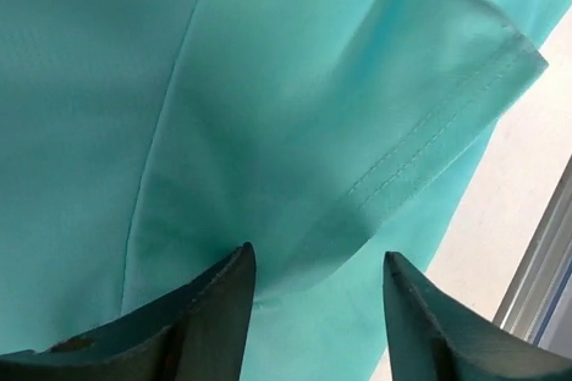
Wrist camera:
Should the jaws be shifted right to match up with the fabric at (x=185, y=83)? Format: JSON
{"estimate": false}
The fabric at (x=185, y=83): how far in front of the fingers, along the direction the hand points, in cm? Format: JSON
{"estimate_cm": 2.5}
